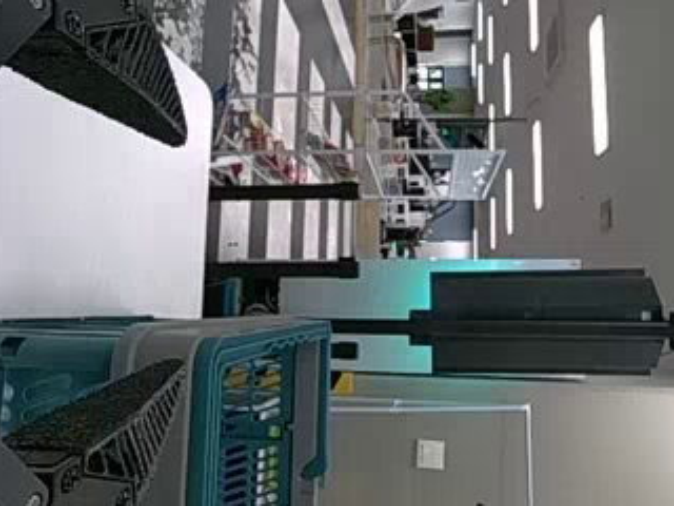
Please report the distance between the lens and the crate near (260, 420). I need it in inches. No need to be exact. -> Roughly 22 in.
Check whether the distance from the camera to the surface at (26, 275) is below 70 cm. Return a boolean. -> true
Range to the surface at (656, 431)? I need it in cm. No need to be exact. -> It's 191 cm away.
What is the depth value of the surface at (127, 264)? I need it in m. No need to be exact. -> Close to 0.56 m.
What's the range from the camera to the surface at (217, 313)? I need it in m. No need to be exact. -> Roughly 2.28 m.
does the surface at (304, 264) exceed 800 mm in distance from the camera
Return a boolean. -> true
